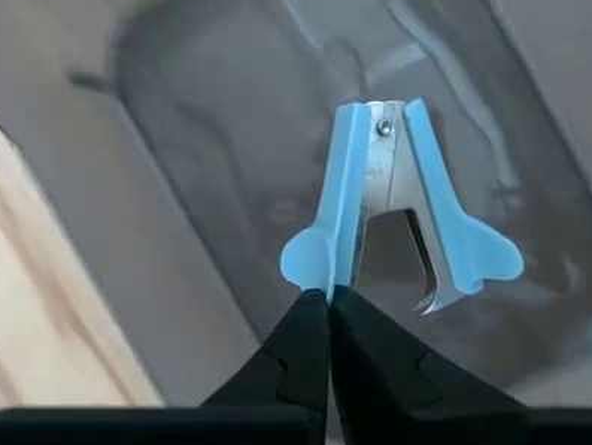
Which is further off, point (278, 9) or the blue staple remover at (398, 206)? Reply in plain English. Of point (278, 9) and the blue staple remover at (398, 206), the one with the larger depth is point (278, 9).
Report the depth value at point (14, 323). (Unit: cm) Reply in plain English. Point (14, 323) sits 19.7 cm from the camera.
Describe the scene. A staple remover with light blue plastic grips and metal jaws is in or over a grey, shiny container. The black fingers of a gripper reach in from the bottom and touch one of its grips. A pale wooden surface shows at the lower left.
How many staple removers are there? There is one staple remover.
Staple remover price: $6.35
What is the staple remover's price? $6.35
